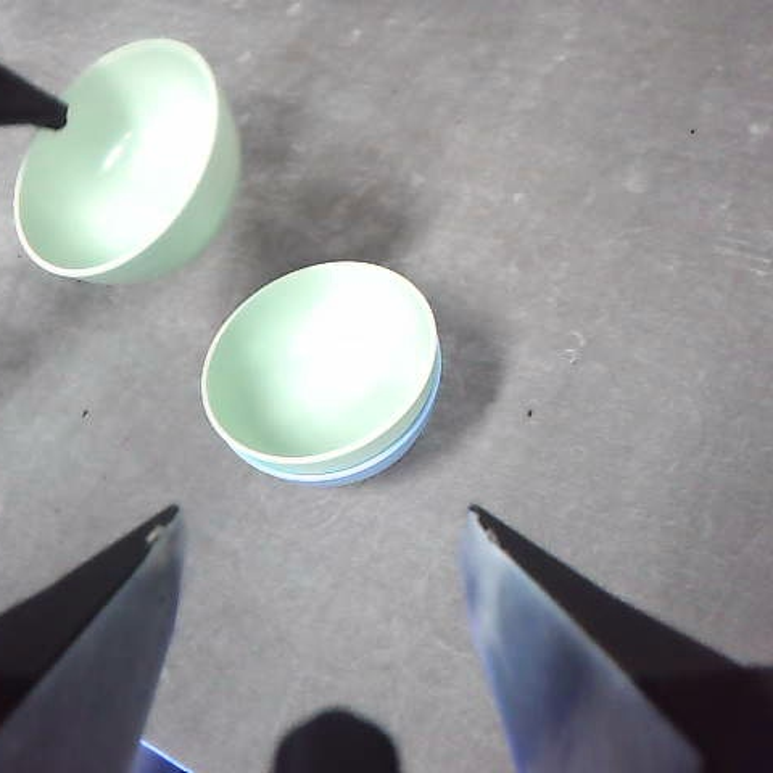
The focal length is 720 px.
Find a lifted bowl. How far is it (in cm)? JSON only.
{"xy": [126, 161], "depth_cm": 46.3}
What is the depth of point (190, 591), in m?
0.428
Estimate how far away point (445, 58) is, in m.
0.590
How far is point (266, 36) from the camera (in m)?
0.664
